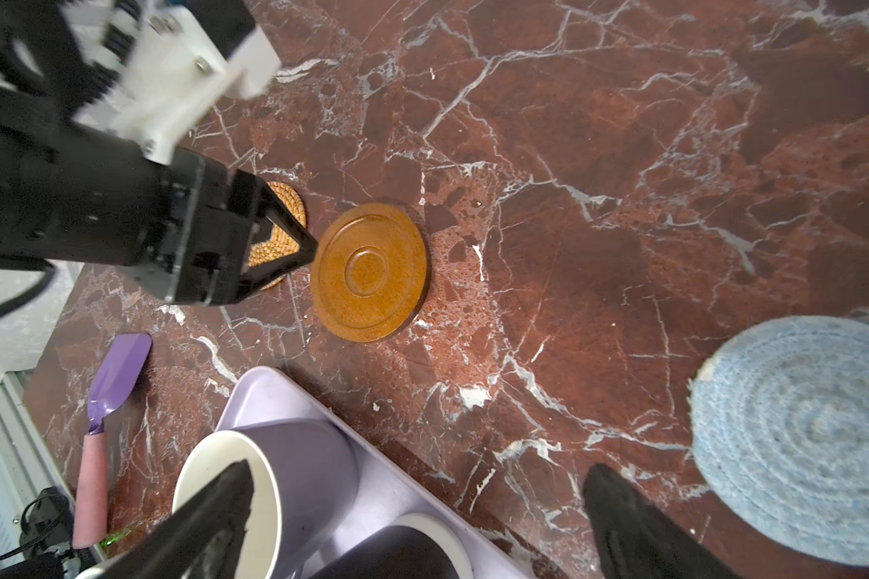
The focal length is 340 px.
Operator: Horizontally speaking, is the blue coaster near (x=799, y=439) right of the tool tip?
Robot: Yes.
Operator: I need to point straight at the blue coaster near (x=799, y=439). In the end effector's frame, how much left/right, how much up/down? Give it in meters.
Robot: Move 0.193 m to the right and 0.050 m down.
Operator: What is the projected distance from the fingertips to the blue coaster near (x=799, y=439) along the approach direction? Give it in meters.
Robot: 0.053 m in the pointing direction.
